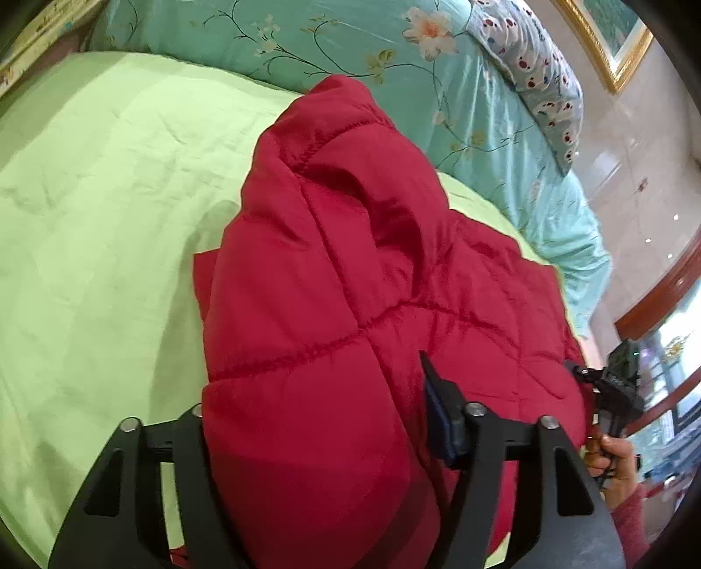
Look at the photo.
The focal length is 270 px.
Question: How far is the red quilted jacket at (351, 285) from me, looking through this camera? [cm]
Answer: Approx. 10.4 cm

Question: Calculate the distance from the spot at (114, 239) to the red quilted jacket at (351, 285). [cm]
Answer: Approx. 16.8 cm

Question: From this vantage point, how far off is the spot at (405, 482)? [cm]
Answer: Approx. 7.9 cm

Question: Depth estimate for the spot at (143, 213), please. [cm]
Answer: Approx. 16.3 cm

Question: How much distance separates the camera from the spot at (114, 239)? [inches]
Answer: Approx. 5.5 in

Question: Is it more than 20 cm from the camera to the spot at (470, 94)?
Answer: Yes

